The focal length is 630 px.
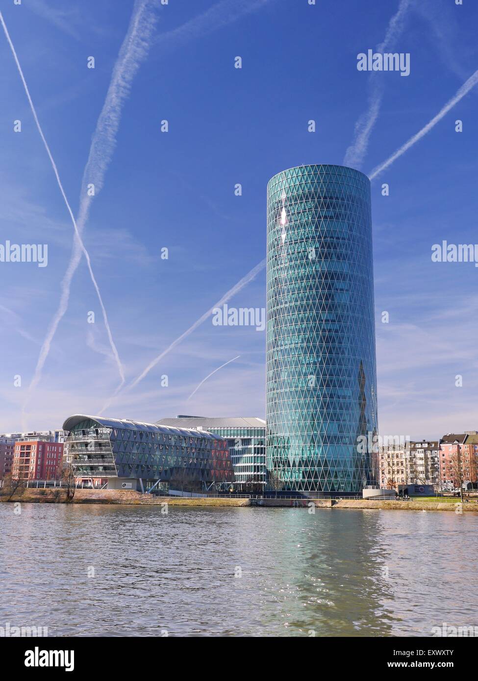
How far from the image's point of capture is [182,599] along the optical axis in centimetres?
3198

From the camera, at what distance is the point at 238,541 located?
2440 inches

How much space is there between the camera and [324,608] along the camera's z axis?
29766mm

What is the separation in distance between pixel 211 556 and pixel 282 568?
8.42m

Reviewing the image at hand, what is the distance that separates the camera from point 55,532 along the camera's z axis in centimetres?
6912

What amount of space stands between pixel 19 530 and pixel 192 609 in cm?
4998

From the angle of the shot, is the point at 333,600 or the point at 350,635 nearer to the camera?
the point at 350,635

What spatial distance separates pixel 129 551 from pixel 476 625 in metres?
32.5

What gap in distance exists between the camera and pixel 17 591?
3325 cm

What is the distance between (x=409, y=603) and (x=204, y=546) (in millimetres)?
28814

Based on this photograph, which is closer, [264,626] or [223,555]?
[264,626]

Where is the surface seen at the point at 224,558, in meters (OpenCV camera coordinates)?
(-1.10, 16.82, 48.88)

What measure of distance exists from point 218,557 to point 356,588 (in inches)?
635

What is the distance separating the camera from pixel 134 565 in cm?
4428

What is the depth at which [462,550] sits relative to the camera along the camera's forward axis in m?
55.2

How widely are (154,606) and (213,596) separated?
3.82m

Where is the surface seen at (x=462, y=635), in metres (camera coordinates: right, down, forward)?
(8.73, 11.54, 24.73)

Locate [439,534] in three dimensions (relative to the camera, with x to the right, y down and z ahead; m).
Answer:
(22.96, 22.26, 72.50)

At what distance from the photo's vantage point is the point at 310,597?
3259cm

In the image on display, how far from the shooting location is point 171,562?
151 ft
